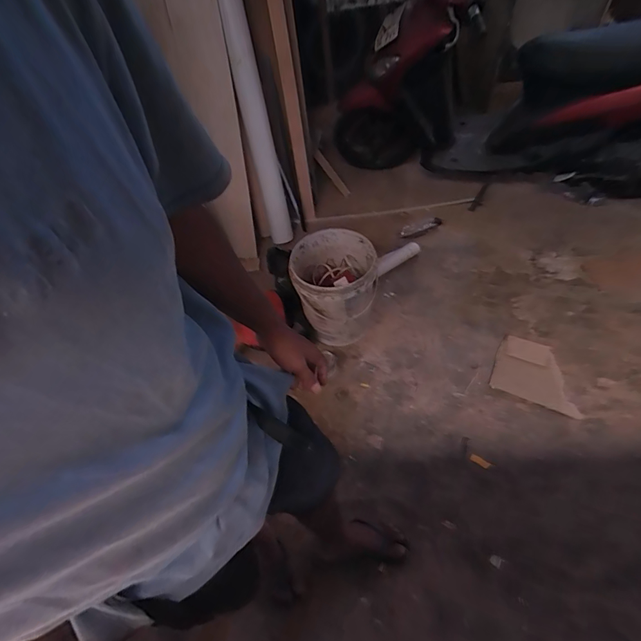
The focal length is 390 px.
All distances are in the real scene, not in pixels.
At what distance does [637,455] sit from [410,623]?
0.842 meters

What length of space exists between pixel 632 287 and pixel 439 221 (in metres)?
0.830

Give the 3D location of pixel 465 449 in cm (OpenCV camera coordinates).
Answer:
(47.3, 42.1, 127.4)

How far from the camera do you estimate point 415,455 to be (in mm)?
1279

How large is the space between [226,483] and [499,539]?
103.6 cm

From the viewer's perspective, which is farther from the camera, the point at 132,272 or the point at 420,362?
the point at 420,362

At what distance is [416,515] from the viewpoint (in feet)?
3.823

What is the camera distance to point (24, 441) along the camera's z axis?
18.0 cm

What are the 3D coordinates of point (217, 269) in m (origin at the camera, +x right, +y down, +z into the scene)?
(-0.140, -0.069, 0.532)

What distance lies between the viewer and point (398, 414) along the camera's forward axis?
1.368 meters

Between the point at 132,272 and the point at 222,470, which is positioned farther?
the point at 222,470

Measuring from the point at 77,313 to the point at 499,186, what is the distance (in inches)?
90.03

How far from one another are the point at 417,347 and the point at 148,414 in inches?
54.38

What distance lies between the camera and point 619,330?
57.89 inches

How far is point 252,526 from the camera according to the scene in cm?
50.7

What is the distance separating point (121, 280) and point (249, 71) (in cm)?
177.3

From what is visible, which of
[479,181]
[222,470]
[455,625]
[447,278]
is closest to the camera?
[222,470]

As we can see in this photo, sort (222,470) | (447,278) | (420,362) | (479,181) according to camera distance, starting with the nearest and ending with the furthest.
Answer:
(222,470) < (420,362) < (447,278) < (479,181)

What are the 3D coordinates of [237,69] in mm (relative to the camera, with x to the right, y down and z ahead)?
(-340, -1031, 1608)

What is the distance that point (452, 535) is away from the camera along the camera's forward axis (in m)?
1.127

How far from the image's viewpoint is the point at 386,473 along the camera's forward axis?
1254 mm

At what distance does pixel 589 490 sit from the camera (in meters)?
1.153

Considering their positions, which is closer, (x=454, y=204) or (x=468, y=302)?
(x=468, y=302)
